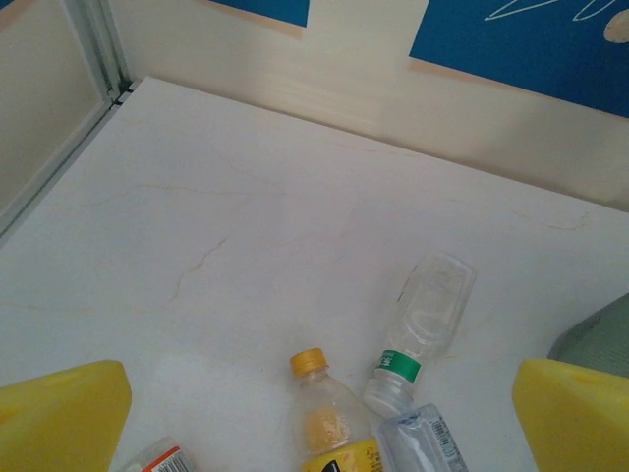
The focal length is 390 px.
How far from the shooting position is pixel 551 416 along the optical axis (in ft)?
0.261

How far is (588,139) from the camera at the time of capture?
0.476 metres

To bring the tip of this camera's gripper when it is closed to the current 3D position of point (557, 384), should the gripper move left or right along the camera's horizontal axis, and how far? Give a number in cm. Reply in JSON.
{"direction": "right", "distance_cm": 4.8}

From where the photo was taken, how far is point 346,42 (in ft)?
1.480

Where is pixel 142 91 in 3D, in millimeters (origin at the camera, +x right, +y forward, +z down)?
(-239, 533, -199)

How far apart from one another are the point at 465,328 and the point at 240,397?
0.240 meters

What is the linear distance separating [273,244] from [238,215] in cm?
5.5

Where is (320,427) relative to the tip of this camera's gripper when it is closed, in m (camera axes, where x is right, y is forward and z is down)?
(0.003, 0.201, 0.112)

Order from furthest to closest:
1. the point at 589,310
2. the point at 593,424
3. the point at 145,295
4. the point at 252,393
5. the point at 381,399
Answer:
the point at 589,310 > the point at 145,295 > the point at 252,393 > the point at 381,399 > the point at 593,424

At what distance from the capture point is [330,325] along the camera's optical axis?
39.0cm

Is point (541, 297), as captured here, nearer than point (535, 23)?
No

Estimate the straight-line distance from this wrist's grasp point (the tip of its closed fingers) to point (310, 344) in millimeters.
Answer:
292

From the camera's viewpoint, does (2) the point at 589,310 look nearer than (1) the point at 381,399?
No

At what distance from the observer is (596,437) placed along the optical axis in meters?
0.068

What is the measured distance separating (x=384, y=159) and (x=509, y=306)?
241mm

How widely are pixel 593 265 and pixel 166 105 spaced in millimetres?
594

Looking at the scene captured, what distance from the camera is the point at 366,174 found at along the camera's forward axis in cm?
50.9

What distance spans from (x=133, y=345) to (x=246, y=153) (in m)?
0.264

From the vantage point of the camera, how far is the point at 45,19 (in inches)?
17.08

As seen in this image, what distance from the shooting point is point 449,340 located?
1.165ft

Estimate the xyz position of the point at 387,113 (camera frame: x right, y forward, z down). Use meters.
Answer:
(0.097, 0.515, -0.163)

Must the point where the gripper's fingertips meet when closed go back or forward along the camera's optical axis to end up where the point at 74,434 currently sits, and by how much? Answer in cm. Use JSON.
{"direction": "back", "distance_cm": 1.8}

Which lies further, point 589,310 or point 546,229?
point 546,229

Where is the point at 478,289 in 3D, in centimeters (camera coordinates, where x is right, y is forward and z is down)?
(18.6, 43.9, 6.2)

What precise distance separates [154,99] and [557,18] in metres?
0.485

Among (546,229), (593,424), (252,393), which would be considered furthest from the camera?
(546,229)

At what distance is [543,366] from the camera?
0.084 meters
